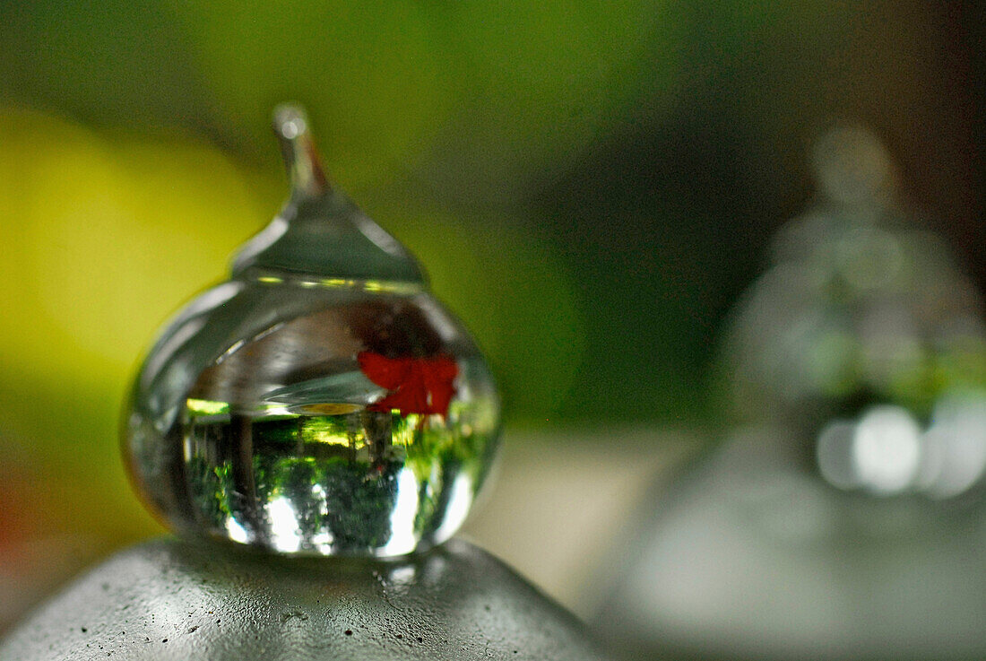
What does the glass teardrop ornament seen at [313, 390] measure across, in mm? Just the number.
42

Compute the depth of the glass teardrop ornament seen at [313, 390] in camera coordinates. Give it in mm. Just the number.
166

